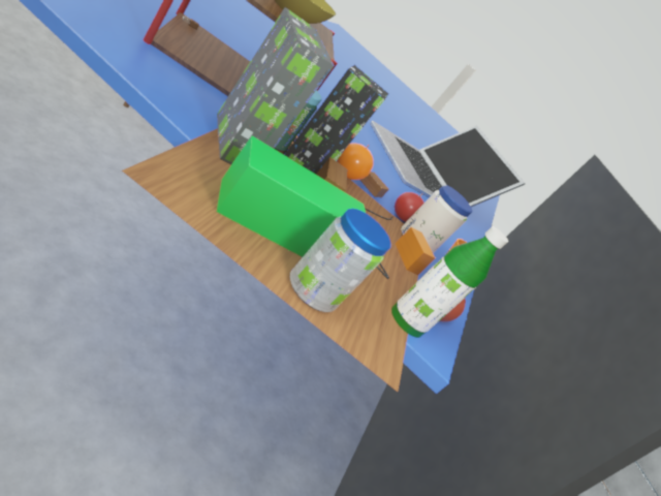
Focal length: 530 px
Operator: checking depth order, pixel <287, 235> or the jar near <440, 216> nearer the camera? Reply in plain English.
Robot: Pixel <287, 235> is nearer the lens.
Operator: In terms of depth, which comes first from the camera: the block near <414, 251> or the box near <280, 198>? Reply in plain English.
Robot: The box is the nearer one.
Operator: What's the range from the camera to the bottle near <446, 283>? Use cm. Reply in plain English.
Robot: Roughly 75.7 centimeters.
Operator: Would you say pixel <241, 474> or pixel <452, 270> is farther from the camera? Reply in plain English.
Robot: That would be pixel <241, 474>.
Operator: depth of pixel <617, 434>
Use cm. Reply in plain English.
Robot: 74.4 centimeters or so.
